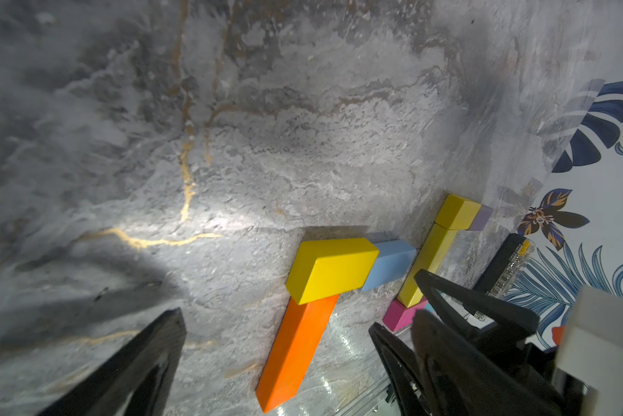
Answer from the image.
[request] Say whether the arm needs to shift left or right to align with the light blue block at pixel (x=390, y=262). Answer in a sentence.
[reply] In this image, the light blue block at pixel (x=390, y=262) sits on the gripper's right.
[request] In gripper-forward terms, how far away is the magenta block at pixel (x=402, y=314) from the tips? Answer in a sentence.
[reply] Along the tool axis, the magenta block at pixel (x=402, y=314) sits beyond the tool tip by 11.0 cm.
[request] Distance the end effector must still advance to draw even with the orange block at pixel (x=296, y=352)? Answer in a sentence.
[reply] Ignoring sideways offset, the orange block at pixel (x=296, y=352) is ahead of the fingertips along the approach axis by 3.4 cm.
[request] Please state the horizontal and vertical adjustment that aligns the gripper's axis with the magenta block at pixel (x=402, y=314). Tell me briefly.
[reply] You'd move 11.1 cm right and 13.9 cm down.
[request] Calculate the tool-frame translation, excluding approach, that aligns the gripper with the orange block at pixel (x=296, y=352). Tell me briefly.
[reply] It's 0.1 cm left and 7.3 cm down.
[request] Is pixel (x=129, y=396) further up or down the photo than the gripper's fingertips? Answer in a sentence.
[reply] In the photo, pixel (x=129, y=396) appears further down.
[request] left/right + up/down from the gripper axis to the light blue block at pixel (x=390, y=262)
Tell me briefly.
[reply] The gripper should go 7.0 cm right and 4.0 cm down.
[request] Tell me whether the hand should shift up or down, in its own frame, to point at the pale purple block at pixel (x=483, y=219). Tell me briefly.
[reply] You'd move down.
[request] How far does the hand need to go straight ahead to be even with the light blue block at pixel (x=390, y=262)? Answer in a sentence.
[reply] In the gripper's forward direction, the gap from the tips to the light blue block at pixel (x=390, y=262) measures 7.6 cm.
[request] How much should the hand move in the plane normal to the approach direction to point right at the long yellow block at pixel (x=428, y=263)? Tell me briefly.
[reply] It's 13.3 cm right and 8.6 cm down.
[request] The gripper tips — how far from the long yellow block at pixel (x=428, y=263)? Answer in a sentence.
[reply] The distance separating the long yellow block at pixel (x=428, y=263) from the fingertips is 20.1 cm.
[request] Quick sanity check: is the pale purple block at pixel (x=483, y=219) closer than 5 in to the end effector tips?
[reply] no
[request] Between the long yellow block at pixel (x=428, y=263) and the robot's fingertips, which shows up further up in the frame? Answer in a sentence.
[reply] The long yellow block at pixel (x=428, y=263) is further up in the frame.
